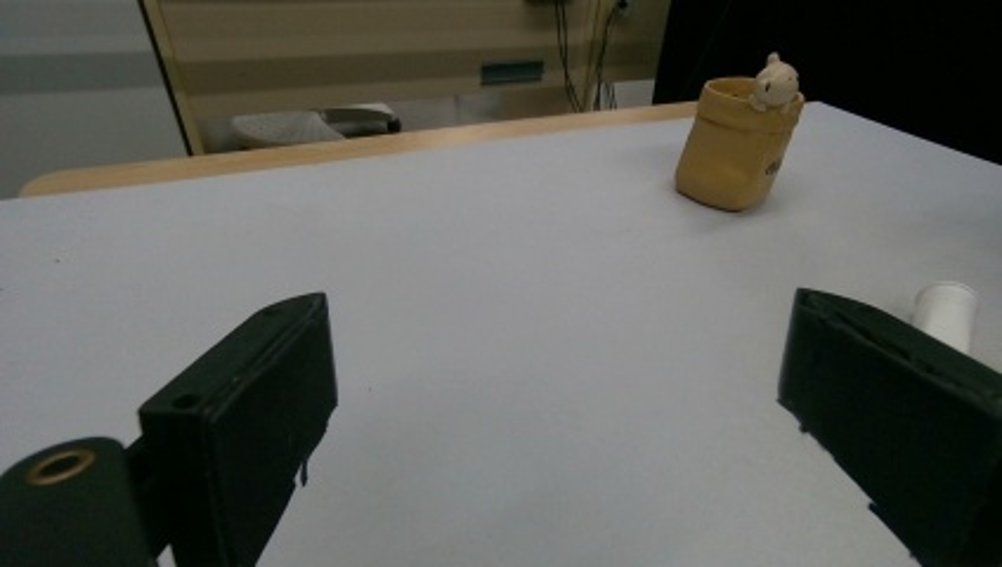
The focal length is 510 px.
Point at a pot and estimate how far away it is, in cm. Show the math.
Location: (736, 142)
Opposite edges: (695, 115), (787, 145)
Size in the image = √((787 - 695)² + (145 - 115)²) = 97 px
True size ≈ 6.7 cm
Distance from the camera = focal length · true size / size in the image = 510 · 6.7 / 97 = 35.2 cm
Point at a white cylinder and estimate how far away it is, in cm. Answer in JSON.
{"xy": [944, 313], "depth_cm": 25.5}
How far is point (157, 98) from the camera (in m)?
1.167
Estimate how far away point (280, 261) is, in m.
0.295
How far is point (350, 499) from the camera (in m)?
0.182
